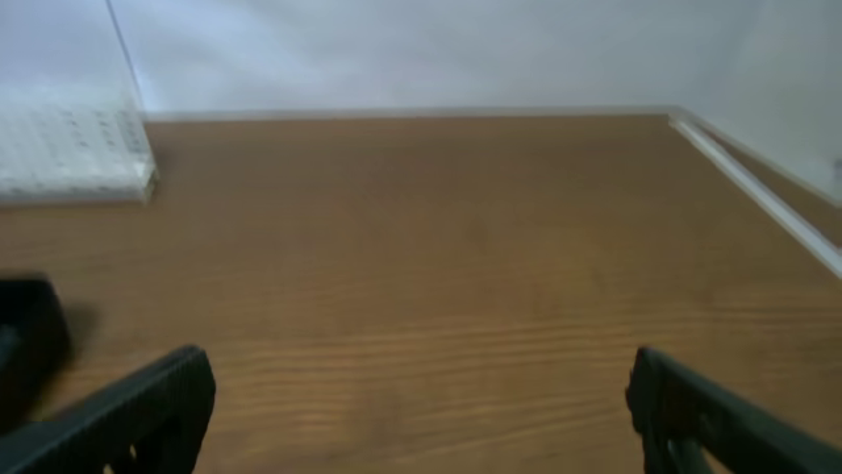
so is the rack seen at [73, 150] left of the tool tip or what Yes.
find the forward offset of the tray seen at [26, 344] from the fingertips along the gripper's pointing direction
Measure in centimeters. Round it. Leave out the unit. 10
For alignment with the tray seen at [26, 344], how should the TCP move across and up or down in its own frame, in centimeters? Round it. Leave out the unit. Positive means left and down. 21, 9
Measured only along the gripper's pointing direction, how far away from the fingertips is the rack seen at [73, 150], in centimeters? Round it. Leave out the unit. 29
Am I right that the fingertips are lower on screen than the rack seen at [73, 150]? Yes.
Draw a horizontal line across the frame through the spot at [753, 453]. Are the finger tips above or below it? Above.
